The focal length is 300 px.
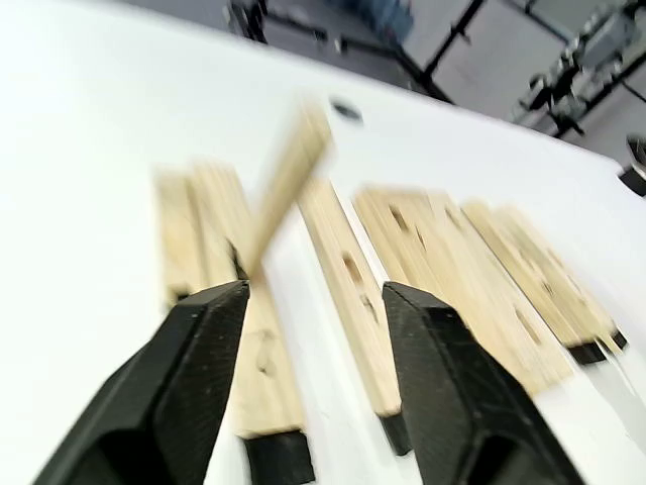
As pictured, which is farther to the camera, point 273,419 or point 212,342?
point 273,419

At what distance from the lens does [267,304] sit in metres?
0.204

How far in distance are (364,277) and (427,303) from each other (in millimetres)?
175

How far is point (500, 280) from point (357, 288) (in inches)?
7.23

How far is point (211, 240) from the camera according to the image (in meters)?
0.220

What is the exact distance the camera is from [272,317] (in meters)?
0.200

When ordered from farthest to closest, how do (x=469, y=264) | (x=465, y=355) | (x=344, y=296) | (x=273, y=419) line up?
1. (x=469, y=264)
2. (x=344, y=296)
3. (x=273, y=419)
4. (x=465, y=355)

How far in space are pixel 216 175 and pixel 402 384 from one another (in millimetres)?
232

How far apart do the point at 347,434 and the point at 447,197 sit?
305mm

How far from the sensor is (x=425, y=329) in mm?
69

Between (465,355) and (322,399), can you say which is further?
(322,399)

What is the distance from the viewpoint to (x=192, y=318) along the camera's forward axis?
71 millimetres

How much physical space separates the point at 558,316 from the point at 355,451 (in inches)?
11.27

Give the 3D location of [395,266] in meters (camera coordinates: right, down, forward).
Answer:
(0.066, 0.002, 0.280)

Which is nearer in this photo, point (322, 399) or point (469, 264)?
point (322, 399)

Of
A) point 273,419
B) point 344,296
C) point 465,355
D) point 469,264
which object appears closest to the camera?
point 465,355

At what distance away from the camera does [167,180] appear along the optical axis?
0.778ft

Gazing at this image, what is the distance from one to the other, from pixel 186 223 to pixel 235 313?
0.515 feet

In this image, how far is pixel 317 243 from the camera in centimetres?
26.2

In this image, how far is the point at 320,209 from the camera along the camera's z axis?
0.276 m

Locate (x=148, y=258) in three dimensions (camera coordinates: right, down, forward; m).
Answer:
(-0.118, -0.004, 0.209)

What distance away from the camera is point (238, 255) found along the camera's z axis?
0.714ft

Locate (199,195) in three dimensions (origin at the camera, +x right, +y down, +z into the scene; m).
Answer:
(-0.097, -0.054, 0.240)
